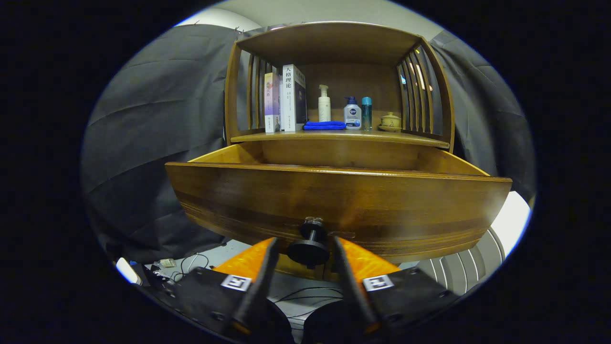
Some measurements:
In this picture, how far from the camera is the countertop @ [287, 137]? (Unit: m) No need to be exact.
approximately 0.32 m
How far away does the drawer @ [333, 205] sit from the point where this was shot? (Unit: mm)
approximately 141 mm
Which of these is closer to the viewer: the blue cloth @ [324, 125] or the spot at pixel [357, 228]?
the spot at pixel [357, 228]
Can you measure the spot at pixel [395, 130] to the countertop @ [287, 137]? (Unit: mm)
approximately 400 mm
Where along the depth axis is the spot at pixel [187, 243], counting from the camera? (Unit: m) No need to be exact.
approximately 0.77 m
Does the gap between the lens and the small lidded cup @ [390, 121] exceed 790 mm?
no
